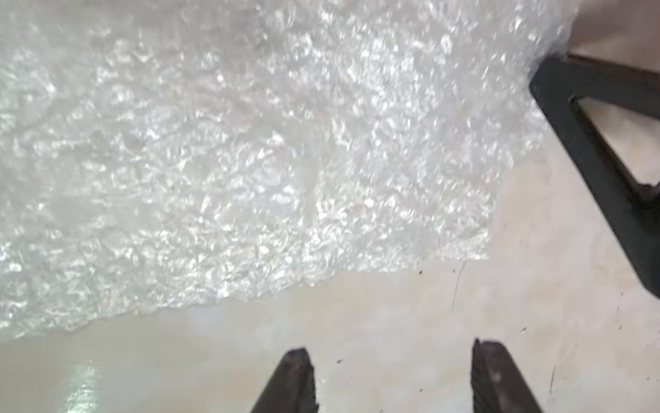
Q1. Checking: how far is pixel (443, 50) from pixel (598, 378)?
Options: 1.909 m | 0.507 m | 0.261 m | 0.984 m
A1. 0.261 m

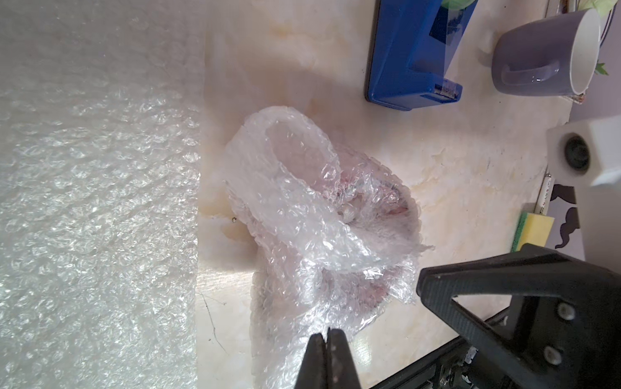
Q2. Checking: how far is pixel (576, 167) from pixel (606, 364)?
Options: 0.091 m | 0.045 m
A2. 0.091 m

